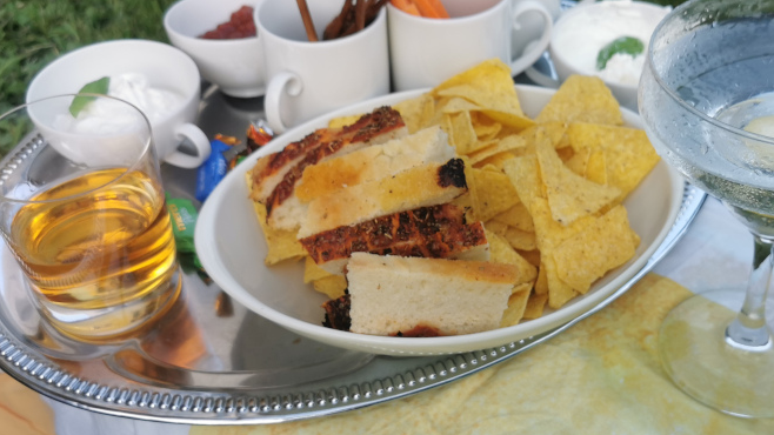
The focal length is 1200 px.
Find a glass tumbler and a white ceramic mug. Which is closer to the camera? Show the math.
Glass tumbler: pixel (81, 212), depth ≈ 50.3 cm
White ceramic mug: pixel (157, 78), depth ≈ 63.8 cm
Depths: 50.3 < 63.8
Closer to the camera: glass tumbler
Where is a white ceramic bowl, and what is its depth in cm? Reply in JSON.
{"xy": [304, 305], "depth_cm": 52.3}
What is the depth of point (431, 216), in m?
0.496
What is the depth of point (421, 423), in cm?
48.4
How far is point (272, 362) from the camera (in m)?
0.510
